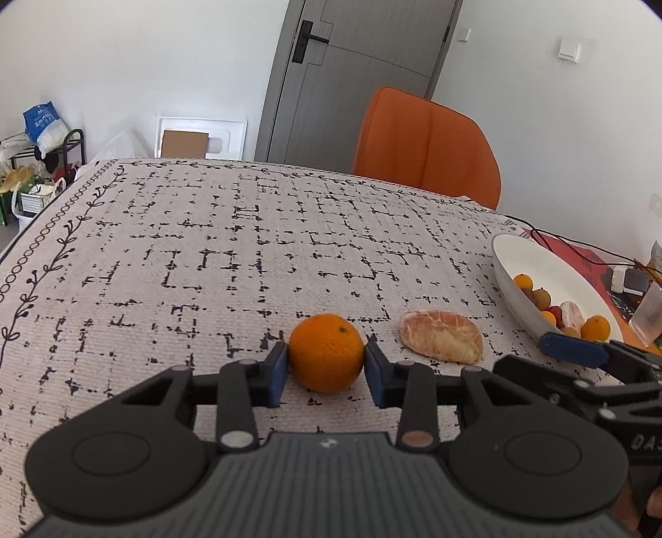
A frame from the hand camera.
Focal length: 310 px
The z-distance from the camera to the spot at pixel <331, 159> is 64.1 inches.
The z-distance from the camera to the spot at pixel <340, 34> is 46.7 inches.
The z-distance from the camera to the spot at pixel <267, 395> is 3.8 inches.
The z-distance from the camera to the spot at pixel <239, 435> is 2.4 inches.
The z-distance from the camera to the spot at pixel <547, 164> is 33.5 inches.
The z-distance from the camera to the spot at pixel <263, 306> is 7.6 inches.
